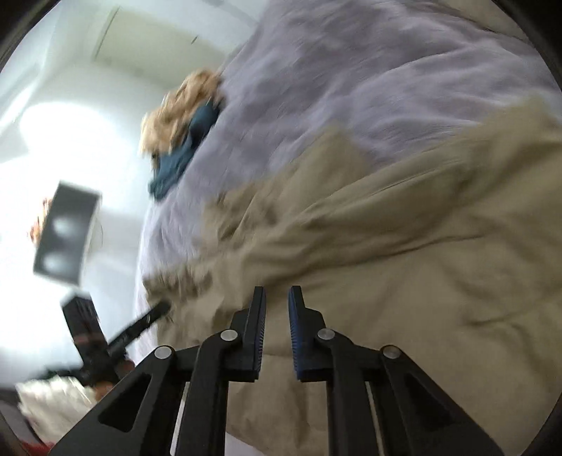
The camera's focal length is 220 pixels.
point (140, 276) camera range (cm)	75.6
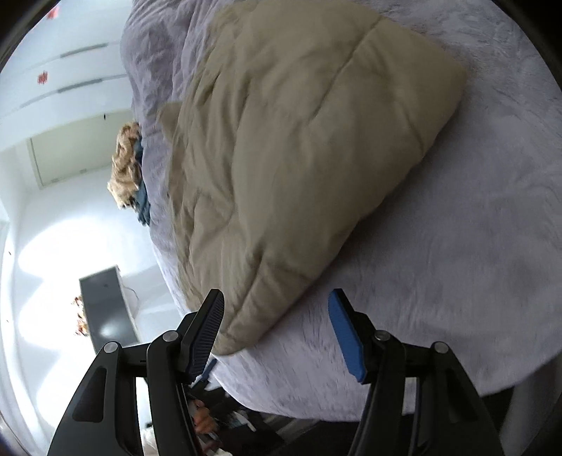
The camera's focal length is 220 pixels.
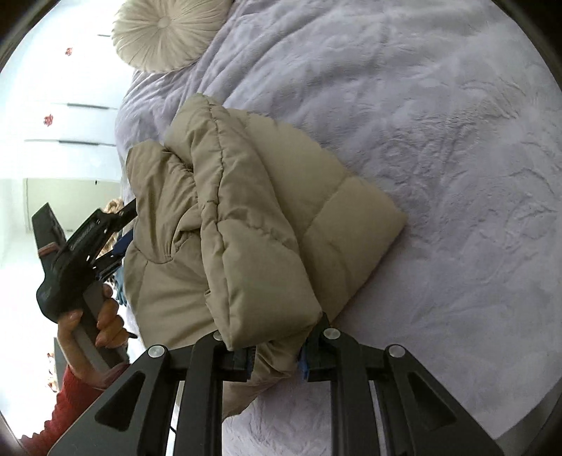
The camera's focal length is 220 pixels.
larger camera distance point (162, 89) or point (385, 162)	point (162, 89)
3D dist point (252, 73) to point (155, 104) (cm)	46.5
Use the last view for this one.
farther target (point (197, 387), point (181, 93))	point (181, 93)
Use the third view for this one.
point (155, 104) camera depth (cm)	50.5
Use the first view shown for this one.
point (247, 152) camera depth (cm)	38.3
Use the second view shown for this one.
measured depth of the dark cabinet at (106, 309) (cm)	126.3
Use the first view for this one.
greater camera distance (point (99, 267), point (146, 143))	point (99, 267)
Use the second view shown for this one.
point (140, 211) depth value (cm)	96.9
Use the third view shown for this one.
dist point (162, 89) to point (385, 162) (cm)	74.3
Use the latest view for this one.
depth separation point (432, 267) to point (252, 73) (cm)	15.2
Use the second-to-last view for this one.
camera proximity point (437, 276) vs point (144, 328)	point (437, 276)
